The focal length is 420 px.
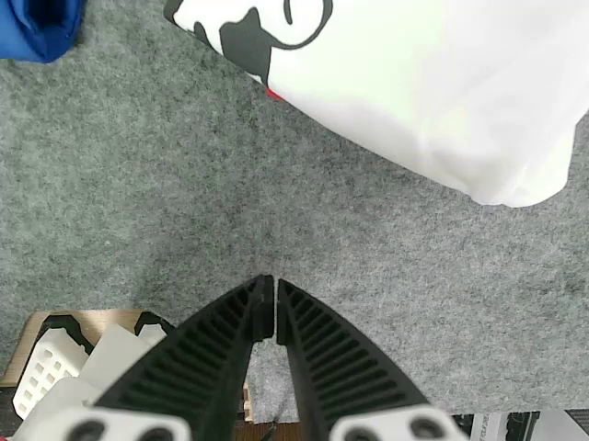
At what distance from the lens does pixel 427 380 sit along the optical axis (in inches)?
11.01

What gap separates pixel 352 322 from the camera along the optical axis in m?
0.261

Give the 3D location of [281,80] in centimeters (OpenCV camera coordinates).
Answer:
(-0.4, -4.9, 14.9)

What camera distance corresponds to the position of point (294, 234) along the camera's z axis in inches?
9.37

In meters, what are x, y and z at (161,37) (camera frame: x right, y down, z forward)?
(-0.062, -0.086, 0.199)

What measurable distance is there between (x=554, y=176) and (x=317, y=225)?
0.124 metres

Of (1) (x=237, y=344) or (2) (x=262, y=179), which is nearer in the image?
(1) (x=237, y=344)

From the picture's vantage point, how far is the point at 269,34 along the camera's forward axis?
0.145m

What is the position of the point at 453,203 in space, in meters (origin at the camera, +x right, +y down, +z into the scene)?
(0.092, -0.008, 0.237)

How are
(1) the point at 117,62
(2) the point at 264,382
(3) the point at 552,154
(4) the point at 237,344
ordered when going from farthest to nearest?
(2) the point at 264,382 → (1) the point at 117,62 → (3) the point at 552,154 → (4) the point at 237,344

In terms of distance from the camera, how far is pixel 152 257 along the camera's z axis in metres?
0.238

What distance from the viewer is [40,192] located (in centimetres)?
22.2

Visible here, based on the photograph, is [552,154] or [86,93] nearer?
[552,154]

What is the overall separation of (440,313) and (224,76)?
0.621 ft

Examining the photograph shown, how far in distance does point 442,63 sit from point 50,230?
21.2cm

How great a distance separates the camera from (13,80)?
203 mm

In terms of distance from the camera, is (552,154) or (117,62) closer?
(552,154)

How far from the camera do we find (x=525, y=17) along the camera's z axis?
0.401 ft

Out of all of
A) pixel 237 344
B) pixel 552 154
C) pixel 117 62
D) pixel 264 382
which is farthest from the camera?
pixel 264 382

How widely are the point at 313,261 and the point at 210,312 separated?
0.137 meters

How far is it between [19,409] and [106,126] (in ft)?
0.596

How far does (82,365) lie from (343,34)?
0.764 feet

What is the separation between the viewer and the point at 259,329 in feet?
0.399
